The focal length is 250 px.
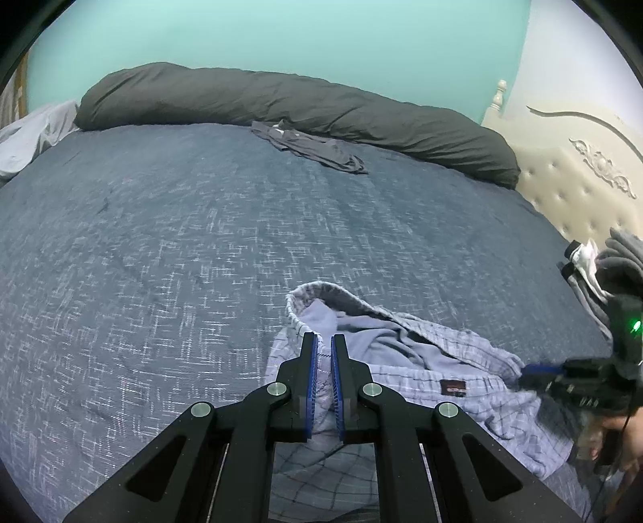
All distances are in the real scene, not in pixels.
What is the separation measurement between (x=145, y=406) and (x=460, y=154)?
102.9cm

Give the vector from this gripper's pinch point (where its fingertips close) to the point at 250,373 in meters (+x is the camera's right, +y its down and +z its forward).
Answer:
(-0.051, 0.034, 0.028)

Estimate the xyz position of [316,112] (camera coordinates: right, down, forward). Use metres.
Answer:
(-0.020, -0.479, 0.624)

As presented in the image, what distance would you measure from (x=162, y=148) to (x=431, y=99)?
1149 mm

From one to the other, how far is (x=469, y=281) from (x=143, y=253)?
1.323ft

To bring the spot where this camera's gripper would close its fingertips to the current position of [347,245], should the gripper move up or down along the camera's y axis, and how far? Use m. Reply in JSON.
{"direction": "up", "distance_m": 0.069}

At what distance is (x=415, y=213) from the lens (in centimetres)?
42.1

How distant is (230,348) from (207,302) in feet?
0.153

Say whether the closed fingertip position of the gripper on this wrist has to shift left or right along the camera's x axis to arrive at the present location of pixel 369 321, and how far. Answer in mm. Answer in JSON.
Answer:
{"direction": "right", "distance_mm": 37}

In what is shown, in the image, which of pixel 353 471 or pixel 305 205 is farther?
pixel 305 205

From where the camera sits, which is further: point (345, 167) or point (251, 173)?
point (345, 167)

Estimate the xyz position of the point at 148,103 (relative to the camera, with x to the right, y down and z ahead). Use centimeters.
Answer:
(-53.0, -51.9, 47.2)

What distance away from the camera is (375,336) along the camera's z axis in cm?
18.4

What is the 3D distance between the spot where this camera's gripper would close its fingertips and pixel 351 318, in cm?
6.2

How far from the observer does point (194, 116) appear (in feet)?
1.764

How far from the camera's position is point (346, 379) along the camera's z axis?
0.276ft

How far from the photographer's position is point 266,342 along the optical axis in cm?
17.9

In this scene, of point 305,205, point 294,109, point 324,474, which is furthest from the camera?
point 294,109

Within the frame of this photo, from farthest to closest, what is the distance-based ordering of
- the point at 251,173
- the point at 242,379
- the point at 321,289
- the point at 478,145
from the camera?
1. the point at 478,145
2. the point at 251,173
3. the point at 321,289
4. the point at 242,379

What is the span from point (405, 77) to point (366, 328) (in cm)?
117.4

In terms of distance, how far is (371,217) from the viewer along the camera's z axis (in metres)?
0.363

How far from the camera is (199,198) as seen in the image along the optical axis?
294 mm

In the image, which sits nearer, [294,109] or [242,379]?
[242,379]

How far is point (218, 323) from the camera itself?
0.179m

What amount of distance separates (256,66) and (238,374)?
1089 mm

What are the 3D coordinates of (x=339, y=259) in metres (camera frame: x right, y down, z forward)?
(0.018, -0.016, 0.270)

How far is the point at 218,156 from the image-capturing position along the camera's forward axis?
0.409 metres
